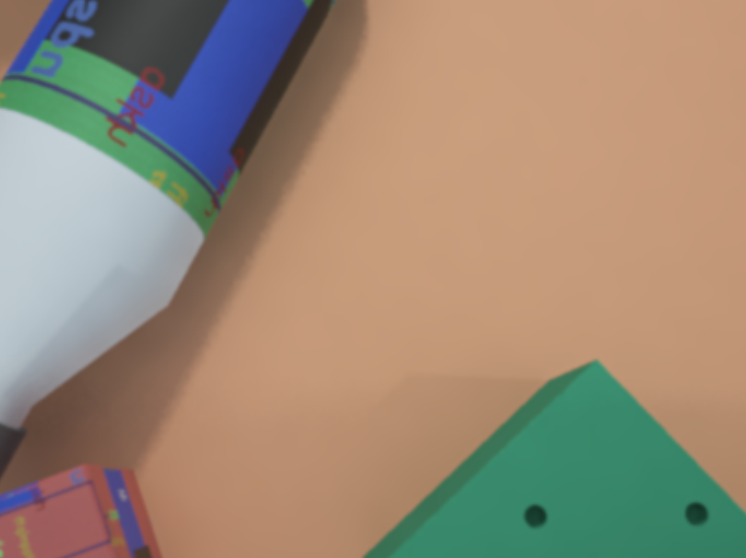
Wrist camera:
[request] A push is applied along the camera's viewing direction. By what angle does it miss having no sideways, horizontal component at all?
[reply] about 15°
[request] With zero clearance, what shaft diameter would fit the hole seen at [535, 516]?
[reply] about 5 mm
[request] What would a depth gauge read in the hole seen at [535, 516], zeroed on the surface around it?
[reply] about 5 mm
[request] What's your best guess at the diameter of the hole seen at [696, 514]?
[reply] about 5 mm
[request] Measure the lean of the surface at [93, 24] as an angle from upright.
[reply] about 76°
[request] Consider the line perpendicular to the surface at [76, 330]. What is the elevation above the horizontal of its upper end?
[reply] about 31°
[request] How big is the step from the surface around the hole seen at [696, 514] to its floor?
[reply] about 5 mm
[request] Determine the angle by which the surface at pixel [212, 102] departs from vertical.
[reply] about 42°
